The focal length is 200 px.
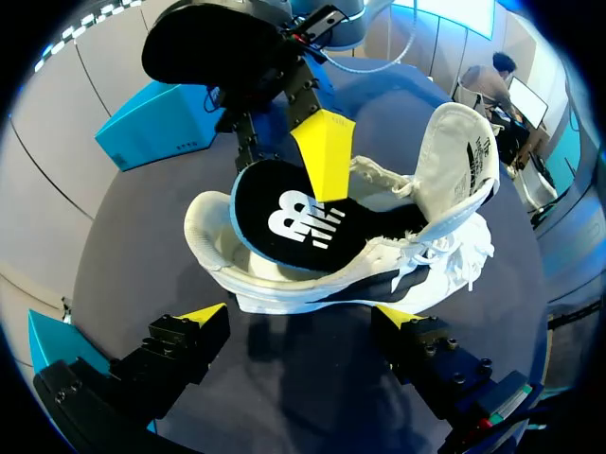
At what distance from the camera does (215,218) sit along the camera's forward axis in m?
0.112

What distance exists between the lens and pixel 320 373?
0.509ft

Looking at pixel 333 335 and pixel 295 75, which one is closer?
pixel 295 75

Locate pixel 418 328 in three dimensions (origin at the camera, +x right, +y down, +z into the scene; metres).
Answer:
(0.046, 0.038, 0.062)

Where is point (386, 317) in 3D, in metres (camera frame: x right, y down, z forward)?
(0.041, 0.041, 0.084)

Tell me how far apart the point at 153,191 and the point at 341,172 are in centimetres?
35.5

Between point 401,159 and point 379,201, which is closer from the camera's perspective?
point 379,201

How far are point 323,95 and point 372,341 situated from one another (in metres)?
0.200

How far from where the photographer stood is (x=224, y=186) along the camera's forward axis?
0.270 m

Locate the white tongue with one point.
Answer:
(461,155)

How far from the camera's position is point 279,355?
0.166 m

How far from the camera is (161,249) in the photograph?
23.2 centimetres

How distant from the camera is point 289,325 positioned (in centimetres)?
18.0

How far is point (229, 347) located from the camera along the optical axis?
17.2 centimetres

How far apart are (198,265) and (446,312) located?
0.961 ft

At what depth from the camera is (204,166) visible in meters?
0.298

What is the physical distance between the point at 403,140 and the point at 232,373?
41.6cm

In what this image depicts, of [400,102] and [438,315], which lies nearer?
[438,315]
